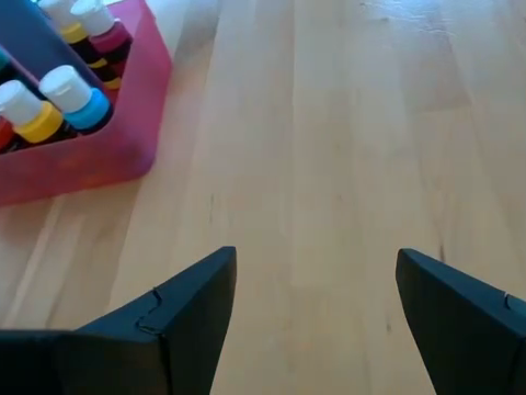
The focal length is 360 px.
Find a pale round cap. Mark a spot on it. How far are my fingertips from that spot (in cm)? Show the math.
Where the fingertips would meet: at (315, 263), depth ≈ 11.0 cm
Pale round cap: at (14, 103), depth ≈ 25.6 cm
Ahead = object depth − fingertip depth = 25.6 − 11.0 = 14.6 cm
Right of the fingertips ≈ -20.6 cm
Down from the fingertips ≈ -9.0 cm
Distance = √(ahead² + right² + down²) = √(14.6² + (-20.6)² + (-9.0)²) = 26.8 cm
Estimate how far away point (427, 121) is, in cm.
27.7
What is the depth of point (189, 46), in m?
0.410
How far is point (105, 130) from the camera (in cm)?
26.5
